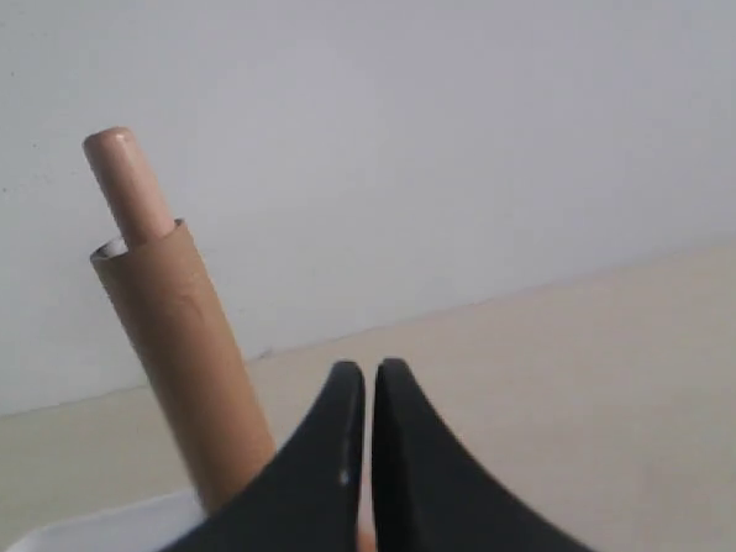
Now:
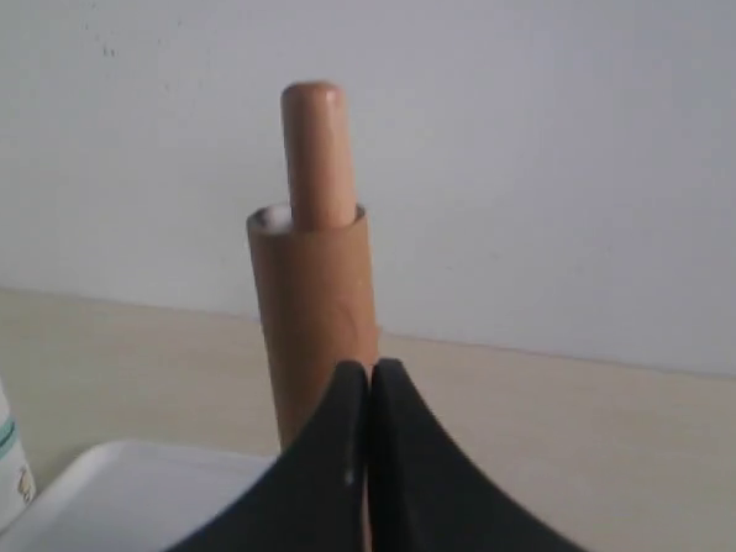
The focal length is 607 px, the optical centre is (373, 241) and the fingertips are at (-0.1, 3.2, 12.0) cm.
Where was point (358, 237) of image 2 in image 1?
[182, 241]
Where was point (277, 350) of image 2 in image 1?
[147, 353]
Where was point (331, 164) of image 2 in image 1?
[139, 188]
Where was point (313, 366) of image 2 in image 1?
[177, 355]
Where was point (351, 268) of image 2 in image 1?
[183, 265]
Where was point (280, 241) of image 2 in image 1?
[119, 260]
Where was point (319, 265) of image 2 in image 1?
[156, 269]
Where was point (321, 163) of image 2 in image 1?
[131, 190]
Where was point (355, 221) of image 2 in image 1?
[175, 229]
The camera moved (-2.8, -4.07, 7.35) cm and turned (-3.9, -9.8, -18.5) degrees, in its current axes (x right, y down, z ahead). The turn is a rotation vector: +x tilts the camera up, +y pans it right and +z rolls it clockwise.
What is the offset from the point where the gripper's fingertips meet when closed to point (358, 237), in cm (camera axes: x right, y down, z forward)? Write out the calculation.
Same point in image 1: (182, 241)
Lens distortion: small
Without the rotation = (182, 241) rotated by (3.9, 9.8, 18.5) degrees = (305, 159)
Shift in y = 159 - 237 = -78 px
Pixels from centre = 159 - 241 = -82 px
Depth = (focal length * move down - pixels from centre * move ahead) / shift = (607 * (-4.07) - (-82) * 7.35) / (-78) = (-2470.49 - (-602.7)) / (-78) = -1867.79 / (-78) = 23.9 cm
Right of the camera = (x - centre x) * depth / focal length = (358 - 373) * 23.9 / 607 = -0.6 cm
Down from the camera = (y - centre y) * depth / focal length = (237 - 241) * 23.9 / 607 = -0.2 cm
From the fingertips = (right, down, depth) - fingertips = (-0.6, -0.2, 23.9) - (-0.1, 3.2, 12.0) = (-0.5, -3.4, 11.9) cm
Would the fingertips close on that exact spot? no
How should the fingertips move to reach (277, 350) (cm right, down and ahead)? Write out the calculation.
Same point in image 1: (147, 353)
Lens distortion: small
Without the rotation = (147, 353) rotated by (3.9, 9.8, 18.5) degrees = (243, 250)
Shift in y = 250 - 350 = -100 px
Pixels from centre = 250 - 241 = 9 px
Depth = (focal length * move down - pixels from centre * move ahead) / shift = (607 * (-4.07) - 9 * 7.35) / (-100) = (-2470.49 - 66.15) / (-100) = -2536.64 / (-100) = 25.4 cm
Right of the camera = (x - centre x) * depth / focal length = (277 - 373) * 25.4 / 607 = -4.0 cm
Down from the camera = (y - centre y) * depth / focal length = (350 - 241) * 25.4 / 607 = 4.6 cm
From the fingertips = (right, down, depth) - fingertips = (-4.0, 4.6, 25.4) - (-0.1, 3.2, 12.0) = (-3.9, 1.4, 13.4) cm
Would the fingertips close on that exact spot? no
